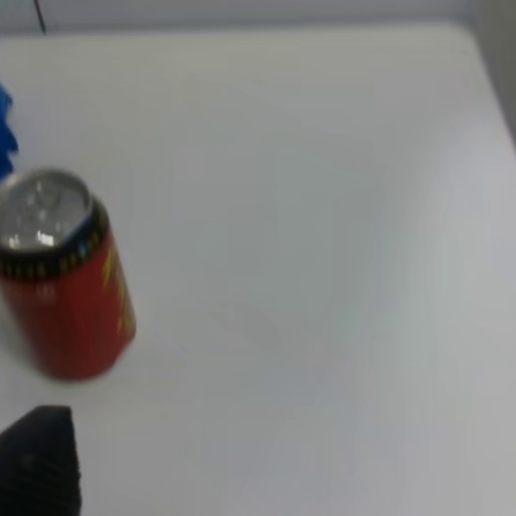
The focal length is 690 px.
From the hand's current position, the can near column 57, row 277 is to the left.
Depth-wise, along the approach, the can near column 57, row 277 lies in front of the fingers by 9 inches.
